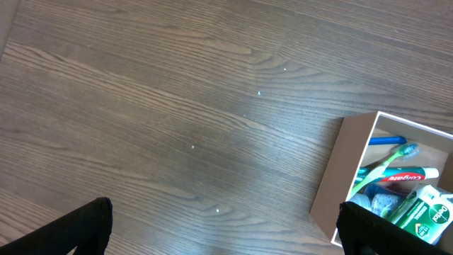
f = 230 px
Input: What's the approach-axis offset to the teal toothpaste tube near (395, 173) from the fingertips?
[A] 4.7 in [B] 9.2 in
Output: B
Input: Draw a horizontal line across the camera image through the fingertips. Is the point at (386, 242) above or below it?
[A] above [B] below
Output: B
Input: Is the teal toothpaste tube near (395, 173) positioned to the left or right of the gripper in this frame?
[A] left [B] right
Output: B
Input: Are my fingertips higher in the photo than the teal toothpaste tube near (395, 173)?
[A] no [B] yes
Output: A
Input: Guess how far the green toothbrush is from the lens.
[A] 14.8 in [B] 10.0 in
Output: A
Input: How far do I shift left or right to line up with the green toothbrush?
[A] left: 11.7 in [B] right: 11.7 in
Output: B
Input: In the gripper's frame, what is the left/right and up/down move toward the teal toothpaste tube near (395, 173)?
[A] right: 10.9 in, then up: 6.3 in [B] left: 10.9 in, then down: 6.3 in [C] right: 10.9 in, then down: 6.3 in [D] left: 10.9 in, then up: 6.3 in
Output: C
